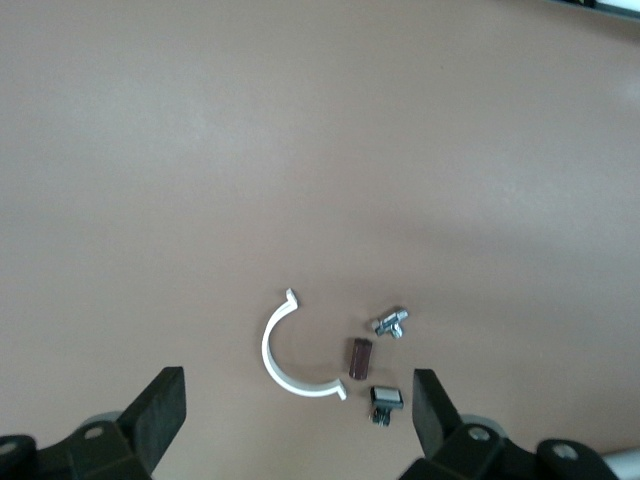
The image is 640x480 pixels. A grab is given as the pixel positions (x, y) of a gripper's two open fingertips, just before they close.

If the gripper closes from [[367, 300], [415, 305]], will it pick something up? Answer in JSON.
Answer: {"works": false, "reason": "slips"}

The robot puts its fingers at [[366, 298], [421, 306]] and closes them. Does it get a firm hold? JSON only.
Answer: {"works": false, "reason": "slips"}

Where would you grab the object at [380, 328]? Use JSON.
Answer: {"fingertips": [[363, 318], [412, 326]]}

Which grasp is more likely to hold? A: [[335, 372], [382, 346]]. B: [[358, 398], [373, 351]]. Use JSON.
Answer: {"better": "A", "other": "slips"}

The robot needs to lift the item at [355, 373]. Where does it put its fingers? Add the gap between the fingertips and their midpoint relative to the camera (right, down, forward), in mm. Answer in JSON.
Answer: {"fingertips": [[345, 355], [373, 359]], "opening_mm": 47, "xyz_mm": [59, 183, 627]}

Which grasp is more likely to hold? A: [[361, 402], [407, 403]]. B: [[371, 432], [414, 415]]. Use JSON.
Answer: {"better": "A", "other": "slips"}

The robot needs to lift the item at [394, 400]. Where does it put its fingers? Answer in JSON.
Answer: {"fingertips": [[364, 411], [409, 398]]}

